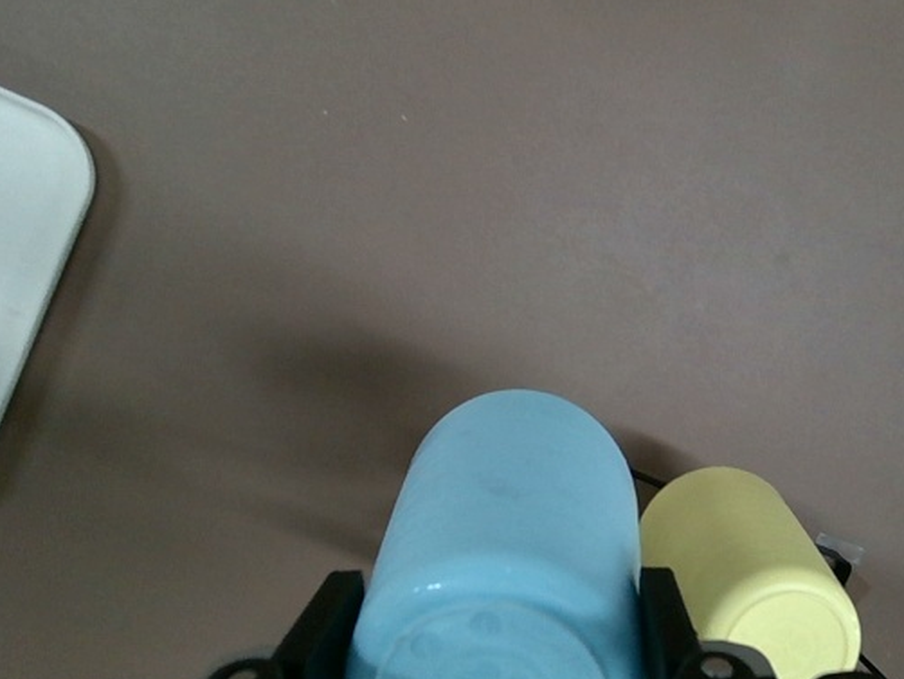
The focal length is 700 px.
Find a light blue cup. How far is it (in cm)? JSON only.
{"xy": [497, 638], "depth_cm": 12.0}
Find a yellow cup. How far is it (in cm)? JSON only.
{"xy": [759, 584], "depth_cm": 24.4}
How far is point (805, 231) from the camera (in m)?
0.392
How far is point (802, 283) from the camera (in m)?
0.395
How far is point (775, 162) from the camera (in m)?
0.386
